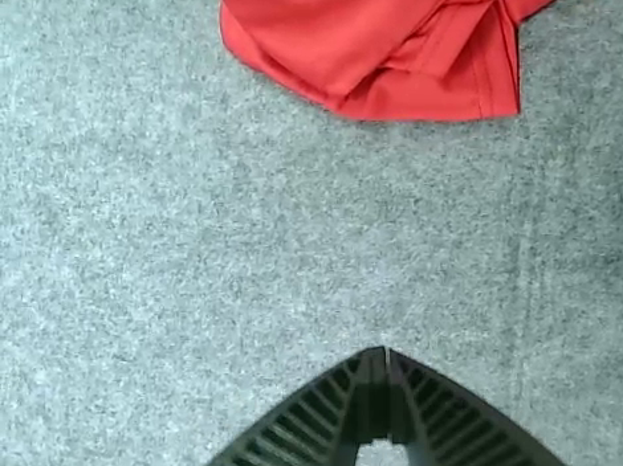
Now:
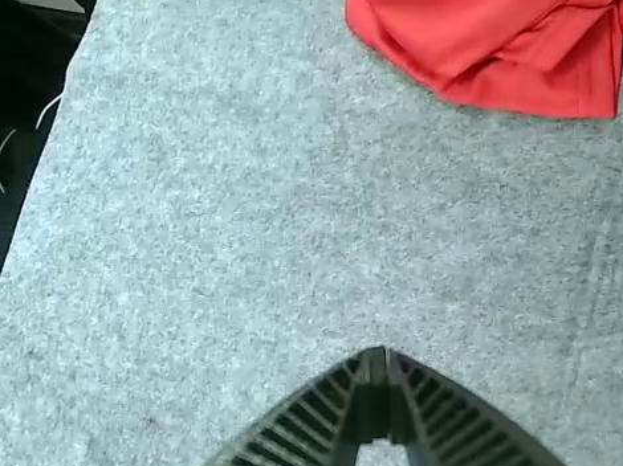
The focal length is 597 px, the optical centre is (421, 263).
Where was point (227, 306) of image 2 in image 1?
[153, 369]
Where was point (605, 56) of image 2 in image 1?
[499, 50]
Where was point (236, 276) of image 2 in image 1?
[157, 335]
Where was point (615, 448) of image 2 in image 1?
[571, 454]
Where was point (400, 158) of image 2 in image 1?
[307, 185]
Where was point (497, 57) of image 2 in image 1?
[388, 67]
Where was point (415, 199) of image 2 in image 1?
[330, 226]
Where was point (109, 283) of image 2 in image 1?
[22, 363]
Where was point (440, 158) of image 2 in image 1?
[348, 179]
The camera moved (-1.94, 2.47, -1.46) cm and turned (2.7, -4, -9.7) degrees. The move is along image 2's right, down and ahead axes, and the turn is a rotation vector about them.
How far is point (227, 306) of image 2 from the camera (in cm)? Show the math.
In image 1: (153, 369)
Lens distortion: small
Without the rotation = (153, 369) rotated by (-2.7, 4, 9.7) degrees = (184, 352)
Disparity in y = 352 − 306 = 46 px
Pixels from centre = 352 − 263 = 89 px
Depth = (focal length × move down − pixels from centre × move ahead) / disparity = (597 × 2.47 − 89 × (-1.46)) / 46 = (1474.59 − (-129.94)) / 46 = 1604.53 / 46 = 34.9 cm
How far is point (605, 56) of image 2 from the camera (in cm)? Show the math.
In image 1: (499, 50)
Lens distortion: small
Without the rotation = (499, 50) rotated by (-2.7, 4, 9.7) degrees = (573, 98)
Disparity in y = 98 − 56 = 42 px
Pixels from centre = 98 − 263 = -165 px
Depth = (focal length × move down − pixels from centre × move ahead) / disparity = (597 × 2.47 − (-165) × (-1.46)) / 42 = (1474.59 − 240.9) / 42 = 1233.69 / 42 = 29.4 cm
